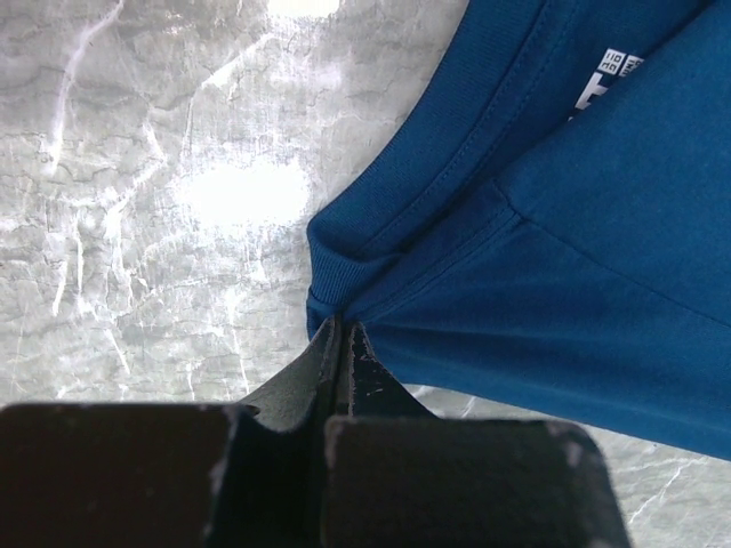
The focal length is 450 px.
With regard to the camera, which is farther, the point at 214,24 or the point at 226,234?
the point at 226,234

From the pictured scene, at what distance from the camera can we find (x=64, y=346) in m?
0.171

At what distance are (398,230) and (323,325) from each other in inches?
1.51

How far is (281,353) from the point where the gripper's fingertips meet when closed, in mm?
34

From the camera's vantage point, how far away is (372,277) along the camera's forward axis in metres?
0.149

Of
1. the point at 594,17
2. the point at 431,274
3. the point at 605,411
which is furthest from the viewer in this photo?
the point at 605,411

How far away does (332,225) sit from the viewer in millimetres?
144

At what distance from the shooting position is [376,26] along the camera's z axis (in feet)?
0.389

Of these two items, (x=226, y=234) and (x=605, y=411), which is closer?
(x=226, y=234)

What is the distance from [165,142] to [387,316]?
9.0cm

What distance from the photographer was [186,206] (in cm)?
14.3

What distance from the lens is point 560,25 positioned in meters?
0.116

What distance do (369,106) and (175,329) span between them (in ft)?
0.348

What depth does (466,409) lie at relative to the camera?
18.0 centimetres

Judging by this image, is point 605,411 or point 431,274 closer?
point 431,274

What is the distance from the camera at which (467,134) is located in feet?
0.427

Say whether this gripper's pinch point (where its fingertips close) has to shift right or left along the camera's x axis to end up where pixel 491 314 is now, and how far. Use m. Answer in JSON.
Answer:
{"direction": "right", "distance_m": 0.049}

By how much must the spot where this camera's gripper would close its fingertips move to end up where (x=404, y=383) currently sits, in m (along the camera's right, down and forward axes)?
(0.022, 0.023, 0.022)

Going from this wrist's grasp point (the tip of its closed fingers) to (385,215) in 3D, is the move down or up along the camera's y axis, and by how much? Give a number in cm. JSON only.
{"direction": "up", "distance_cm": 3.7}

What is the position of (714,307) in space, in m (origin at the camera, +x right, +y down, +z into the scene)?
(0.120, 0.011, 0.151)

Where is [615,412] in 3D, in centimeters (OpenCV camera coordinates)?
(9.7, 5.3, 17.1)

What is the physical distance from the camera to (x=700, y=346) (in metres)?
0.158

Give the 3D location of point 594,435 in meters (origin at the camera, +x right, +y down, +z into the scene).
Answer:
(0.096, 0.066, 0.184)

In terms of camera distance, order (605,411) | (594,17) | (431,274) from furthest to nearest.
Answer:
(605,411) → (431,274) → (594,17)

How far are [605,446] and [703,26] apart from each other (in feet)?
0.511

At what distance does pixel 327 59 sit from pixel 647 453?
0.200 m
